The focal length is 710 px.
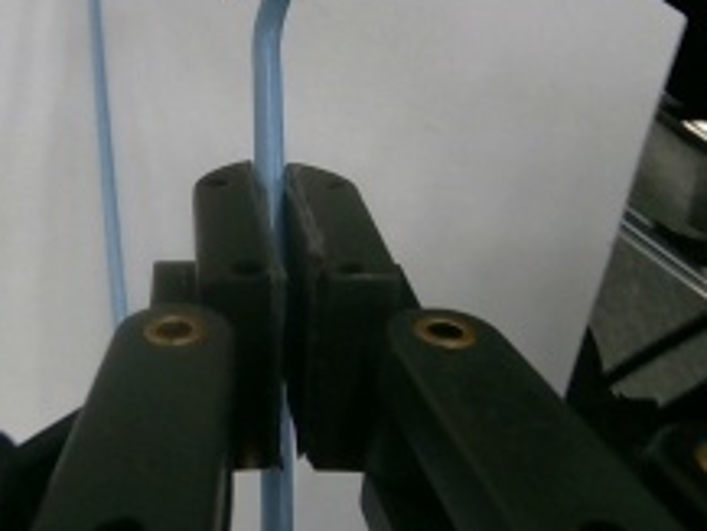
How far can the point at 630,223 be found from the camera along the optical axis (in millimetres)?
1505

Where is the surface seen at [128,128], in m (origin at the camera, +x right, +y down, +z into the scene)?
(-0.083, -0.051, 0.255)

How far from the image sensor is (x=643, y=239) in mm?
1520

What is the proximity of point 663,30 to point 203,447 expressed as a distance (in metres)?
0.465

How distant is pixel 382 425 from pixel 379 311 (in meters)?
0.014

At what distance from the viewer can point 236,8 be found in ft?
1.015

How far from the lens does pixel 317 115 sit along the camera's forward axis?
30.1 centimetres

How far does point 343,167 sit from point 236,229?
0.198 m

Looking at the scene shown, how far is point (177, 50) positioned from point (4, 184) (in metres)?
0.097

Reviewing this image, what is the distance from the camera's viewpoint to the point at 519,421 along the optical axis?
6.7 centimetres

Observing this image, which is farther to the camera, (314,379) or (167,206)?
(167,206)

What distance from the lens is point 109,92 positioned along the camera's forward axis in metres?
0.258

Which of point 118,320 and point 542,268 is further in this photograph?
point 542,268

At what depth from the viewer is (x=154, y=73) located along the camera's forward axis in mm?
273

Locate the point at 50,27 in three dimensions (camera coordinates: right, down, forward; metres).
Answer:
(-0.116, -0.092, 0.259)

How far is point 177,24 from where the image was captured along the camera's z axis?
289mm

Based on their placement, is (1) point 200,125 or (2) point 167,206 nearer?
(2) point 167,206

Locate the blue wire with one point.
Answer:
(265, 83)
